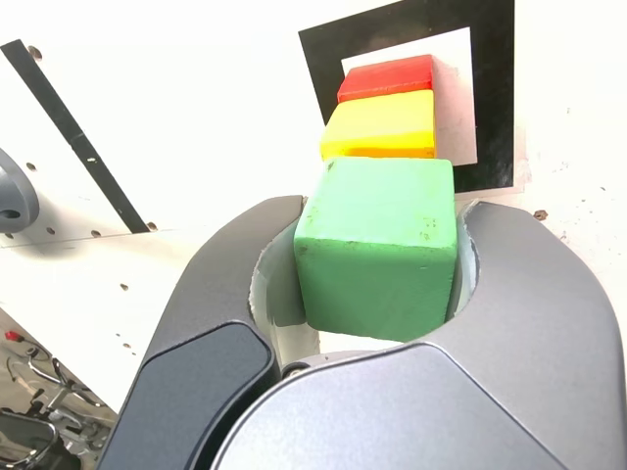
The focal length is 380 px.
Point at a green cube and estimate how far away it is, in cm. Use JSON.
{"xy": [375, 239], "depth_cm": 9.2}
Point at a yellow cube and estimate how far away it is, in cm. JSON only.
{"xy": [388, 124], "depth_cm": 13.7}
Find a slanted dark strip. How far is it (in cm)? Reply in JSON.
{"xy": [101, 170], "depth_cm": 28.3}
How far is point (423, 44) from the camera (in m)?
0.181
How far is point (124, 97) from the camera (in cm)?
23.9
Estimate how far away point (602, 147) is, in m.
0.190
